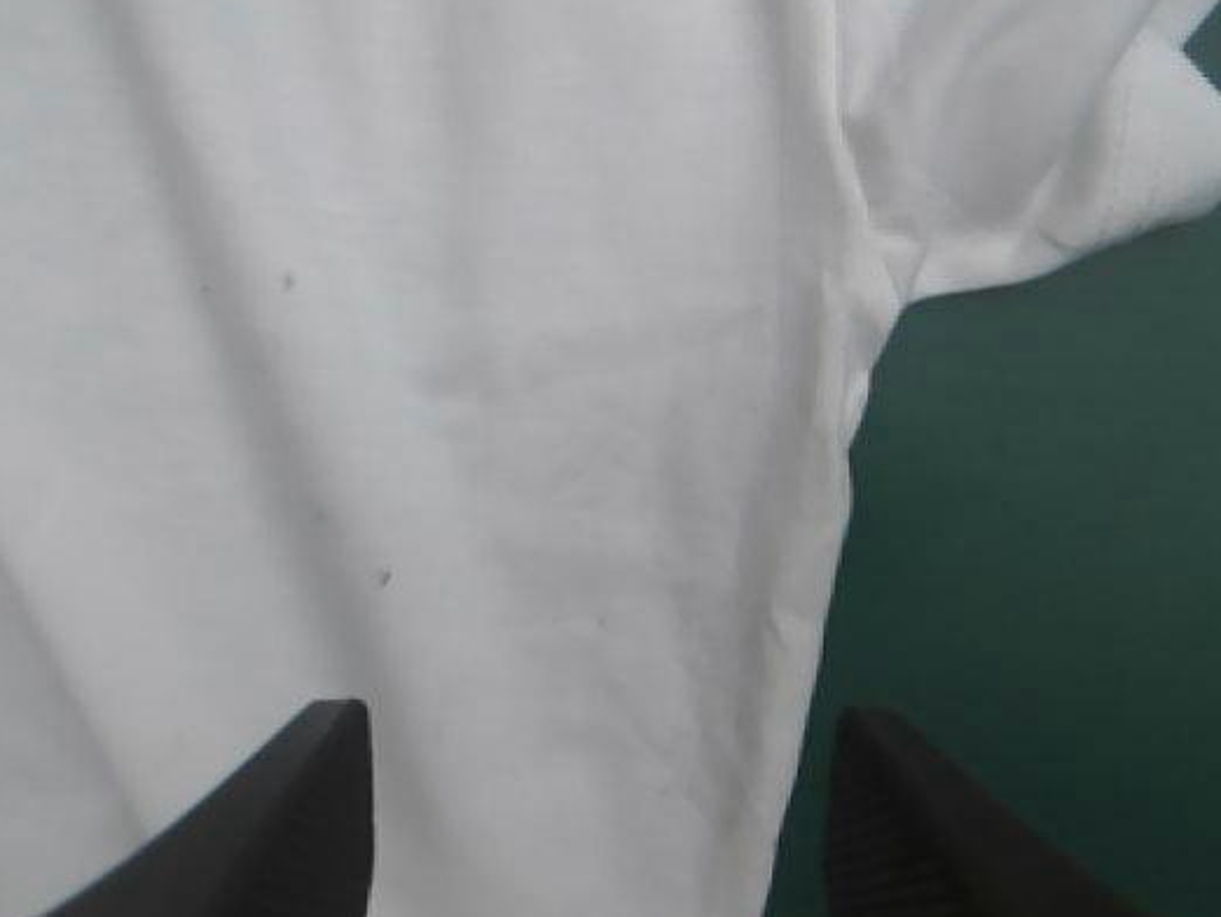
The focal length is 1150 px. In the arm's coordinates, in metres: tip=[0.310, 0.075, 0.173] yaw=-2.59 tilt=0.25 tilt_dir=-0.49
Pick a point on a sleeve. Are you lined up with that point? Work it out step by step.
Sleeve: pixel (1035, 122)
Where the gripper would land: (657, 586)
Offset right in the image: about 0.060 m
Offset up in the image: about 0.082 m
Image right, in the arm's axes = (cos(yaw), sin(yaw)) = (cos(-2.59), sin(-2.59)) = (-0.852, -0.524)
Image up, in the arm's axes = (-sin(yaw), cos(yaw)) = (0.524, -0.852)
Move = offset right * image right + offset up * image up = 0.060 * (-0.852, -0.524) + 0.082 * (0.524, -0.852) = (-0.008, -0.101) m
New position = tip + move = (0.310, 0.075) + (-0.008, -0.101) = (0.302, -0.026) m
Distance to move = sqrt((-0.008)^2 + (-0.101)^2) = 0.101 m
Lined up (within 0.02 m)? 0.101 >= 0.02, so no
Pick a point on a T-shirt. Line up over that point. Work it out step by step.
T-shirt: pixel (389, 340)
Where the gripper would land: (657, 586)
Offset right in the image: about -0.049 m
Offset up in the image: about 0.044 m
Image right, in the arm's axes = (cos(yaw), sin(yaw)) = (cos(-2.59), sin(-2.59)) = (-0.852, -0.524)
Image up, in the arm's axes = (-sin(yaw), cos(yaw)) = (0.524, -0.852)
Move = offset right * image right + offset up * image up = -0.049 * (-0.852, -0.524) + 0.044 * (0.524, -0.852) = (0.065, -0.012) m
New position = tip + move = (0.310, 0.075) + (0.065, -0.012) = (0.375, 0.063) m
Distance to move = sqrt(0.065^2 + (-0.012)^2) = 0.066 m
Lined up before moving (within 0.02 m)? 0.066 >= 0.02, so no
